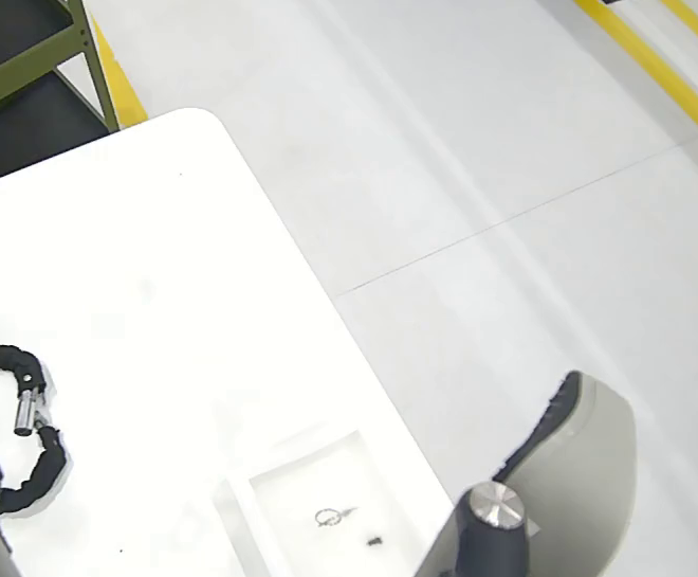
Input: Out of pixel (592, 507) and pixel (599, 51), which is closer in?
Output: Pixel (592, 507).
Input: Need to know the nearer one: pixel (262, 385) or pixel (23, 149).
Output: Pixel (262, 385).
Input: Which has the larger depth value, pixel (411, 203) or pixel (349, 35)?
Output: Pixel (349, 35).
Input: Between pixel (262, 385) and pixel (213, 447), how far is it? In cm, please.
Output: Approximately 8.7 centimetres.
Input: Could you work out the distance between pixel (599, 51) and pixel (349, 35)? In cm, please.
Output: Approximately 82.5 centimetres.
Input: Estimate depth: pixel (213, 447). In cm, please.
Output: Approximately 50.7 centimetres.
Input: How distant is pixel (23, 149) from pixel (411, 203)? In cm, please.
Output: Approximately 101.3 centimetres.
